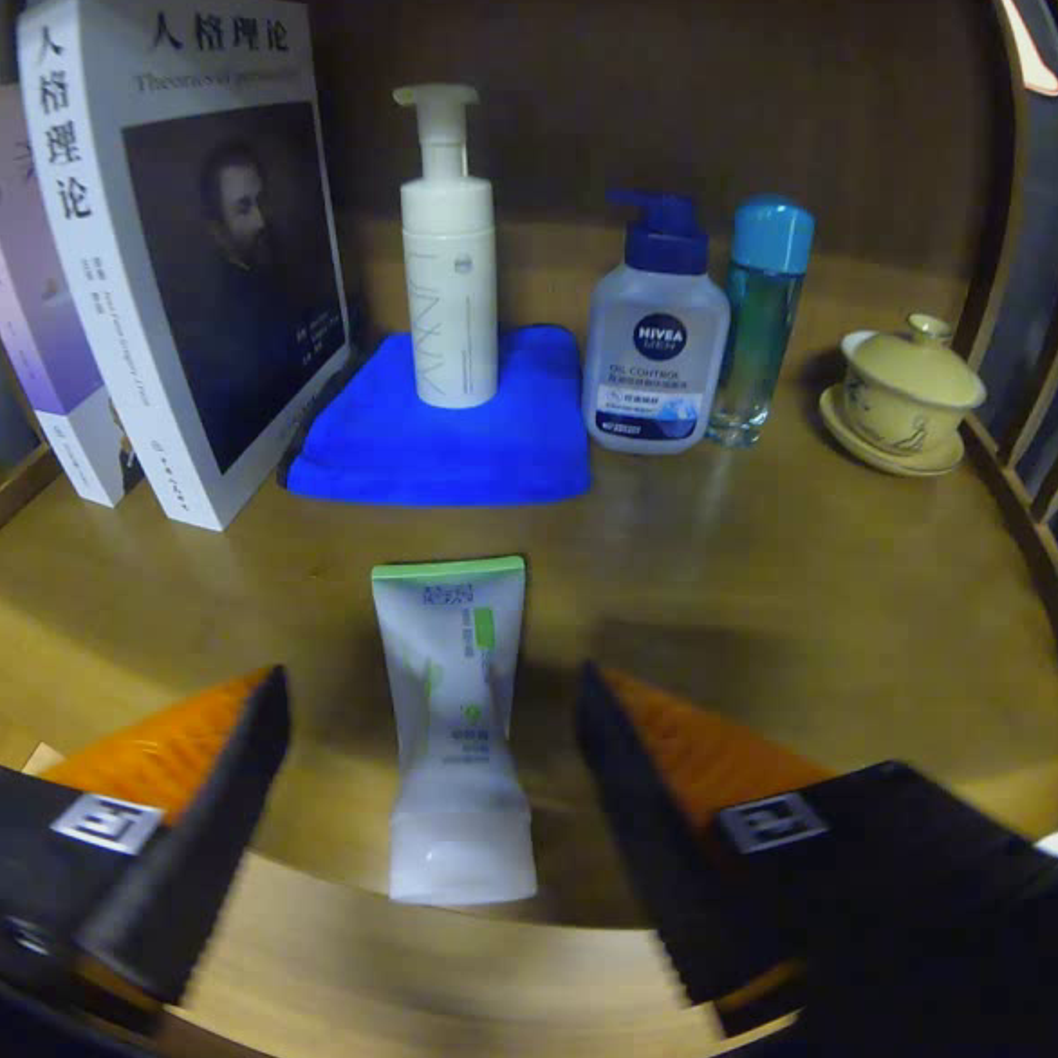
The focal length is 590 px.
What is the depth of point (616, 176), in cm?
29.0
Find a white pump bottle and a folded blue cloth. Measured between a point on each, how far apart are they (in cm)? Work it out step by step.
White pump bottle: pixel (448, 251), depth ≈ 24.9 cm
Folded blue cloth: pixel (448, 441), depth ≈ 26.0 cm
Gap in the image plane ≈ 9.6 cm
Depth gap = 26.0 - 24.9 = 1.1 cm
Total distance = √(gap in the image plane² + depth gap²) = √(9.6² + 1.1²) = 9.7 cm
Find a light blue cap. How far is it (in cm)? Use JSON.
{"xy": [775, 233], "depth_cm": 20.5}
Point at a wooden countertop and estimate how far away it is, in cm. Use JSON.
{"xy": [793, 621], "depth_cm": 18.5}
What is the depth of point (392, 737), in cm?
16.5
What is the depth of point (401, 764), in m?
0.153
